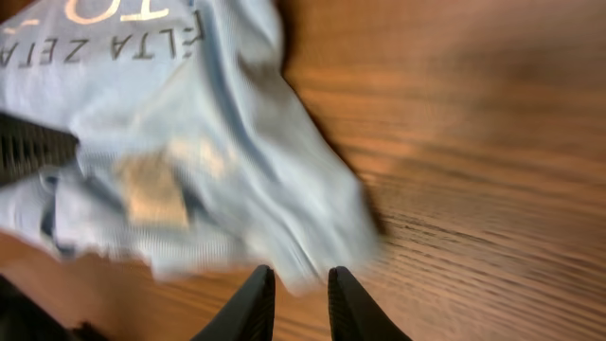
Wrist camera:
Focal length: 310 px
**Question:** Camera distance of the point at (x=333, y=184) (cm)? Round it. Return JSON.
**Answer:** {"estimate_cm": 16}

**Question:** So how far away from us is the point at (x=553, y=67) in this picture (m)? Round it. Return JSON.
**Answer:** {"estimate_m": 0.10}

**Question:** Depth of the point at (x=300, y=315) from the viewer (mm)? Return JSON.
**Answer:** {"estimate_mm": 202}

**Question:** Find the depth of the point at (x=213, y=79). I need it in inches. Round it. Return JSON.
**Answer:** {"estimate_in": 6}

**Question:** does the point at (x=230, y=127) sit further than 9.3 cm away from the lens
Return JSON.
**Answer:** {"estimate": true}

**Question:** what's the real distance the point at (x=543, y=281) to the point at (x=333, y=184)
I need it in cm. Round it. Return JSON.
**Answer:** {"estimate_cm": 10}

